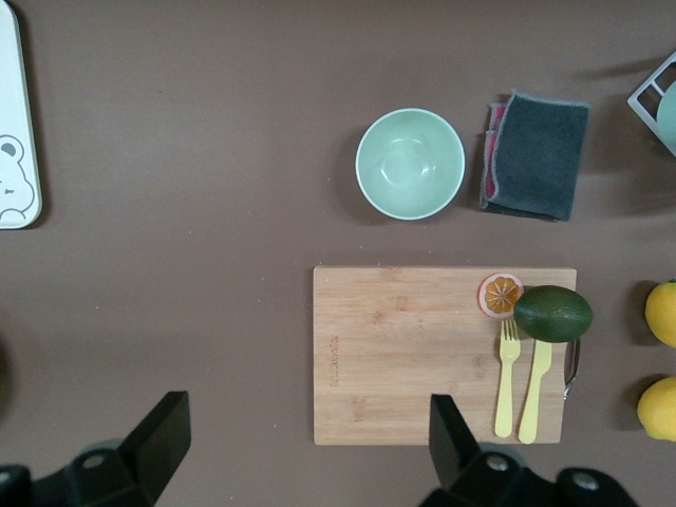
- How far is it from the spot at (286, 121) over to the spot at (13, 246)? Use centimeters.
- Approximately 37.7 cm
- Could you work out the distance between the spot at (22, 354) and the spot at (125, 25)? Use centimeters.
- Approximately 43.3 cm
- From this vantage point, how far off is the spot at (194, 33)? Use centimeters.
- Approximately 47.5 cm
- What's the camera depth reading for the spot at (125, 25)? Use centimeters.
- Approximately 47.2 cm
